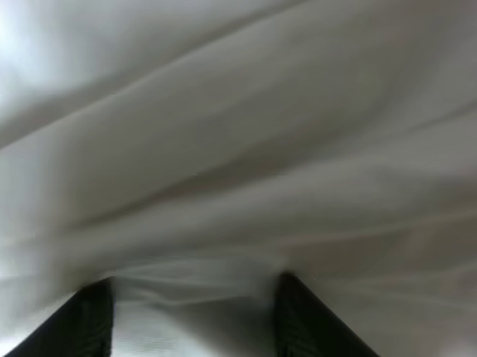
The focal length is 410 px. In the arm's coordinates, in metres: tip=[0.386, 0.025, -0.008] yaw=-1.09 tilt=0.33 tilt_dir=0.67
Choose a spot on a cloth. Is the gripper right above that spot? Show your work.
Cloth: at (187, 111)
Going straight down, the gripper lands at: (193, 301)
Gap right in the image ≈ -0.001 m
Gap up in the image ≈ 0.045 m
Image right, in the arm's axes = (cos(yaw), sin(yaw)) = (cos(-1.09), sin(-1.09)) = (0.462, -0.887)
Image up, in the arm's axes = (-sin(yaw), cos(yaw)) = (0.887, 0.462)
Move = gap right * image right + gap up * image up = -0.001 * (0.462, -0.887) + 0.045 * (0.887, 0.462) = (0.039, 0.022) m
Goal = tip + move = (0.386, 0.025) + (0.039, 0.022) = (0.425, 0.047) m
Distance to move = sqrt(0.039^2 + 0.022^2) = 0.045 m
Lined up (within 0.02 m)? 0.045 >= 0.02, so no
